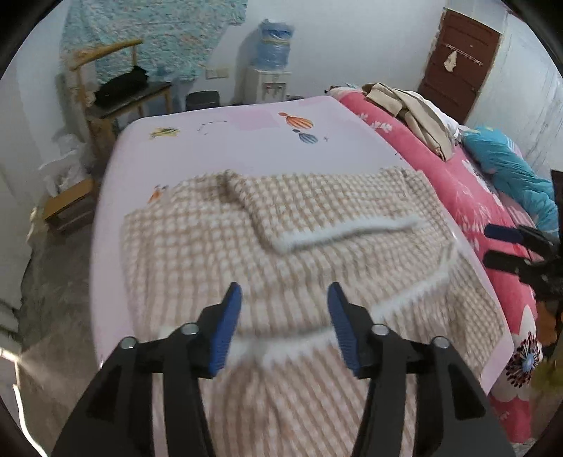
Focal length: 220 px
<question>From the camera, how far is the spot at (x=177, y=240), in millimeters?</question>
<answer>188</answer>
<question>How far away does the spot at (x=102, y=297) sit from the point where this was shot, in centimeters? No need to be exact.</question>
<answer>17</answer>
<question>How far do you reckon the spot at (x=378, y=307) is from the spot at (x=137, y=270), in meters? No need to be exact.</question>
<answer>0.23</answer>
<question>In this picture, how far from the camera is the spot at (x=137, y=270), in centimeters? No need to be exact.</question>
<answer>17</answer>
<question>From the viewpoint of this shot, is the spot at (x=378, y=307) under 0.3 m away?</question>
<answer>yes</answer>
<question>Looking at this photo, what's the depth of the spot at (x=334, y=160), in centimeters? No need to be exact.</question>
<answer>36</answer>
